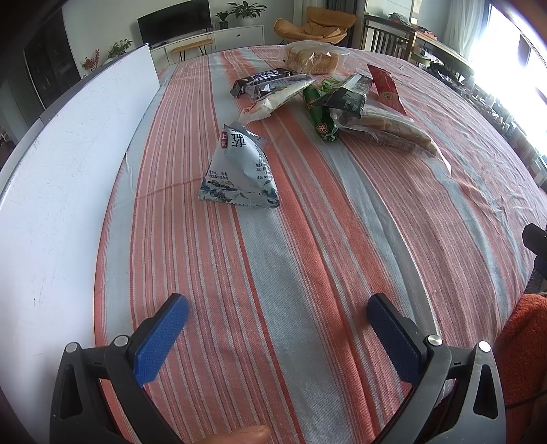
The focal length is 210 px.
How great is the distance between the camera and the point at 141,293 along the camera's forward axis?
0.11m

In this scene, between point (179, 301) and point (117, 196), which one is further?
point (117, 196)

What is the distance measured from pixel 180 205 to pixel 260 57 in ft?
1.30

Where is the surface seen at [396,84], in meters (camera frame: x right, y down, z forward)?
(0.237, -0.300, 0.287)

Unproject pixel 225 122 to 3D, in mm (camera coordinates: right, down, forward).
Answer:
(-54, -119, 194)

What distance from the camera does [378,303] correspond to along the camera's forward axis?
0.10 meters

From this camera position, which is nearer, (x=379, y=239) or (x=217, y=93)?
(x=379, y=239)

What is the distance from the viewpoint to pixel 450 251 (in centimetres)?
12.4

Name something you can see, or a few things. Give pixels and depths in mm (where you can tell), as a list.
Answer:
- white board (68, 178)
- pale blue triangular snack packet (239, 171): 123 mm
- orange-and-grey striped tablecloth (308, 273): 120 mm
- red sachet (386, 89): 206 mm

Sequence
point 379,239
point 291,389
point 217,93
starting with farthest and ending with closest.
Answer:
point 217,93 → point 379,239 → point 291,389

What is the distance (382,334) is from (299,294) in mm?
51

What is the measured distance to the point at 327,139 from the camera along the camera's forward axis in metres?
0.17

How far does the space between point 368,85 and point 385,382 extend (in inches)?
12.32

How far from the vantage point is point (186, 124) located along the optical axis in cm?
19.7

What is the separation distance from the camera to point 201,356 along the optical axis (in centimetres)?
9.7

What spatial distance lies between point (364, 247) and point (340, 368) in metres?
0.08

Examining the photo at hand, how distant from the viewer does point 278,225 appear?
135 mm

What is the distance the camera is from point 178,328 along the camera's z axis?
3.68 inches
